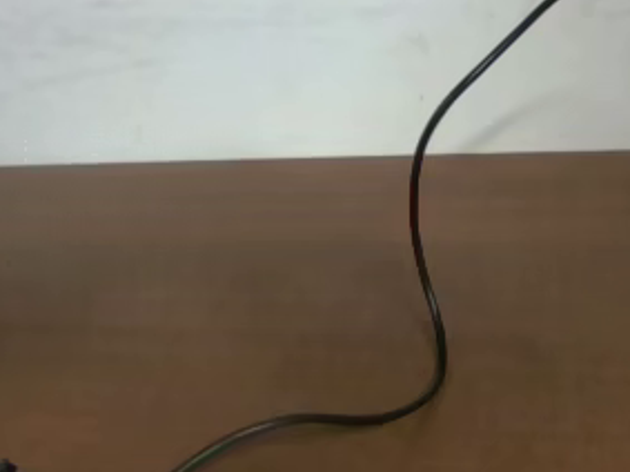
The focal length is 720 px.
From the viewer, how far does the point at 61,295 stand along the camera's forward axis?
0.505 meters

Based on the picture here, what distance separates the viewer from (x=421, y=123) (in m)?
0.616

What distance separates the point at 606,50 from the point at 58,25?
465 millimetres

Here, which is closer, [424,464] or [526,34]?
[424,464]

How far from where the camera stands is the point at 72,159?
2.360ft

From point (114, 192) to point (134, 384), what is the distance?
0.278m

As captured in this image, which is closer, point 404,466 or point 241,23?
point 404,466

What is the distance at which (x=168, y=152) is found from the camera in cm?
69.0

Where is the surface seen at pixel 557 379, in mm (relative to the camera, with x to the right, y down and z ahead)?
(124, 73, 358)

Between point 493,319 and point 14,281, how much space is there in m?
0.338

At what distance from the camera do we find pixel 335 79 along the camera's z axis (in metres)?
0.615

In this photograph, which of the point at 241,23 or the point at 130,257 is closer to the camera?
the point at 130,257

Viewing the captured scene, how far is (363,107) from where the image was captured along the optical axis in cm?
62.2

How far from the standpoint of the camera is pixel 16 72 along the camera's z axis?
2.250 feet

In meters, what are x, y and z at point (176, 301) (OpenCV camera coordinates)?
(-0.088, 0.042, 0.475)

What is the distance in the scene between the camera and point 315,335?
0.421m

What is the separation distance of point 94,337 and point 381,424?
0.197 metres

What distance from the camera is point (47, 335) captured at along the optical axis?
463mm

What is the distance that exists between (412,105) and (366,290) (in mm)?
219

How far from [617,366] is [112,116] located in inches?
19.82

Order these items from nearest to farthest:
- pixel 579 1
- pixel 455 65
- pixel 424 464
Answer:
1. pixel 424 464
2. pixel 579 1
3. pixel 455 65

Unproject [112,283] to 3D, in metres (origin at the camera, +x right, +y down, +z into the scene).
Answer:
(-0.137, 0.033, 0.508)

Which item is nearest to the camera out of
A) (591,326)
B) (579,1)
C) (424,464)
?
(424,464)
